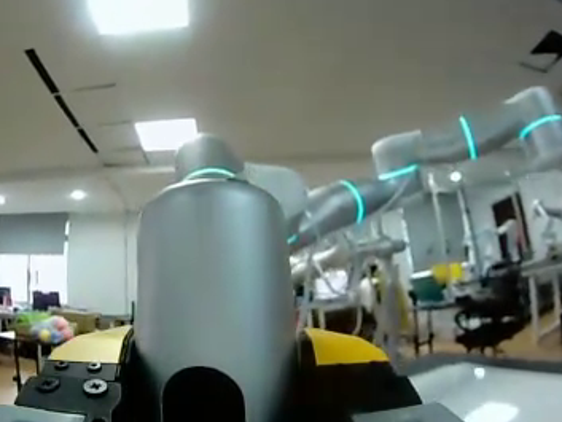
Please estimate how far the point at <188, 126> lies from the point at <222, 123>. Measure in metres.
0.34 meters

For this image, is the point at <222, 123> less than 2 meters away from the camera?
Nope

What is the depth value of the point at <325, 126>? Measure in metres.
3.61 meters

